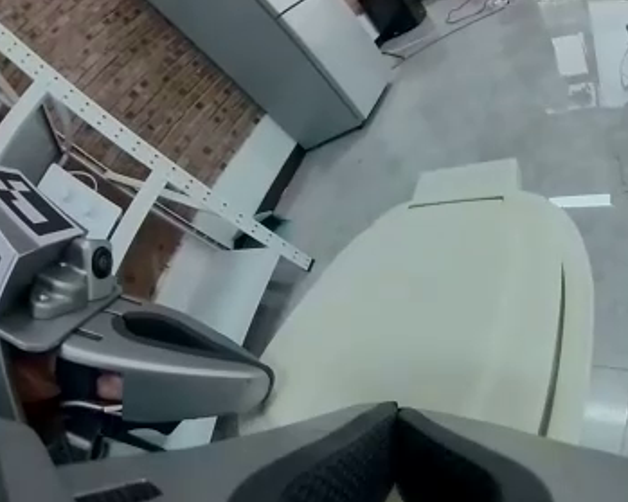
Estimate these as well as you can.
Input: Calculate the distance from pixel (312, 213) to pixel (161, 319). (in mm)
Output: 1125 millimeters
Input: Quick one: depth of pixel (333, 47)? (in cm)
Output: 117.3 centimeters
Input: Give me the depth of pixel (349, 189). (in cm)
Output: 113.8 centimeters
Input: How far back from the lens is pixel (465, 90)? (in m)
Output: 0.939 meters
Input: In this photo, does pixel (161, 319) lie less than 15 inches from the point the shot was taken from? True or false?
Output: true
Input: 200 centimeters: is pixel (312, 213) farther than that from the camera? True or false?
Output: false
